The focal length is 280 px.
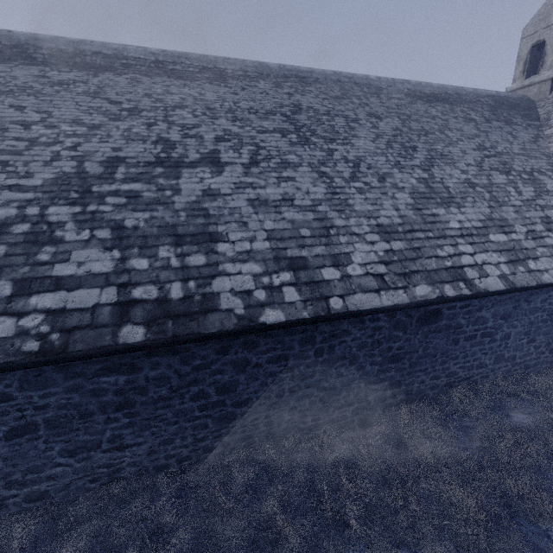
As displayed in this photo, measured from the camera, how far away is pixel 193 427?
4.64 meters

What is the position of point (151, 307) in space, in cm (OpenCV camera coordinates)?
(-186, 46, 412)

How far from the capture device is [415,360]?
19.1ft

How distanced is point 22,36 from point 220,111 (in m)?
5.62

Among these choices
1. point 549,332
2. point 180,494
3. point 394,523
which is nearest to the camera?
point 394,523

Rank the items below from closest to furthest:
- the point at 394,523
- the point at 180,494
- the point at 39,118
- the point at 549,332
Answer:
the point at 394,523 → the point at 180,494 → the point at 39,118 → the point at 549,332

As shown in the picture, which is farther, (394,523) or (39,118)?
(39,118)

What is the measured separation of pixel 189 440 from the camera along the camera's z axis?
184 inches

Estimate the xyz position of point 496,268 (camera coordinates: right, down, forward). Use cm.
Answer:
(485, -18, 609)

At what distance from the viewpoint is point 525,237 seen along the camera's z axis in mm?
6926

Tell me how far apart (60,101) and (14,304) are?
543cm

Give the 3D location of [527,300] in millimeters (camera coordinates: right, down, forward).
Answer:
(5833, 552, 6426)

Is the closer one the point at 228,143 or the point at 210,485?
the point at 210,485

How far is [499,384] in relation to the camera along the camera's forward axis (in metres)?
6.67

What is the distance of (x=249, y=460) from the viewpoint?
480 cm

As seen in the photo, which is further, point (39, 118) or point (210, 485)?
point (39, 118)

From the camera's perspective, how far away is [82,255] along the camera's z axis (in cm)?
433

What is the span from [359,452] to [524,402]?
449 cm

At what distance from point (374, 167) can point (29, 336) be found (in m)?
7.70

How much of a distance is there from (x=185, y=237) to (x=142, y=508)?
4.26 m

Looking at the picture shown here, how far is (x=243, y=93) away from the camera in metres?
8.21

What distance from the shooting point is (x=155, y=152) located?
19.7ft

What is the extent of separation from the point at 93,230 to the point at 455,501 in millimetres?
7064
